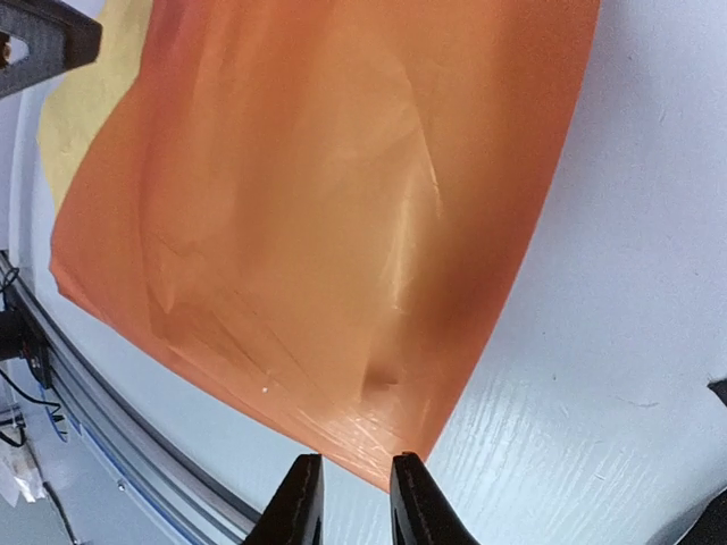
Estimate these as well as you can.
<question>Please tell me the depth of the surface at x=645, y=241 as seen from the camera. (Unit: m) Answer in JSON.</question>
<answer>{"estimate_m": 0.098}</answer>
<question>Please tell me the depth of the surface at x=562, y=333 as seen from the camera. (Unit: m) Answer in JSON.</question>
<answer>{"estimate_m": 0.115}</answer>
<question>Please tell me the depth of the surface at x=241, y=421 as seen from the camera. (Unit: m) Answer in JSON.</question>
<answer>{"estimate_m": 0.195}</answer>
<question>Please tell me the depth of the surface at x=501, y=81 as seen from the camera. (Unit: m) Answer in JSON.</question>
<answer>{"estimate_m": 0.111}</answer>
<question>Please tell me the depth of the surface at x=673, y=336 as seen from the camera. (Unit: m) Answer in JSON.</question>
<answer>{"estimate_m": 0.096}</answer>
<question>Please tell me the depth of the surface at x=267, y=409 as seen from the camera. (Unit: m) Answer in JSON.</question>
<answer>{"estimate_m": 0.181}</answer>
